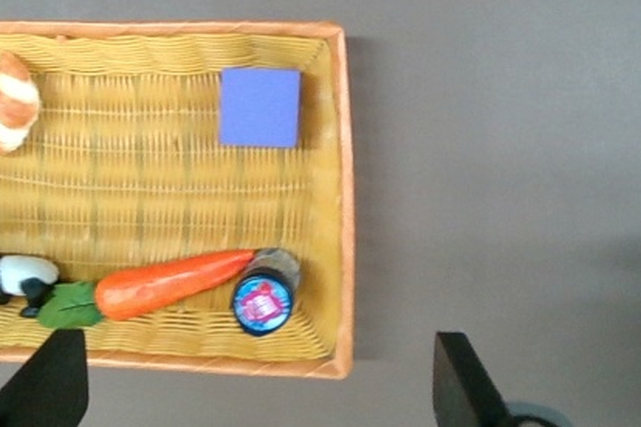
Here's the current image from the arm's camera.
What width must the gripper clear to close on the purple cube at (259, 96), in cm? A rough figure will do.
6cm
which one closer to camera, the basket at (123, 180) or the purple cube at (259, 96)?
The purple cube
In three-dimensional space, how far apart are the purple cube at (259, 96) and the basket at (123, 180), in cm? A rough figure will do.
16cm
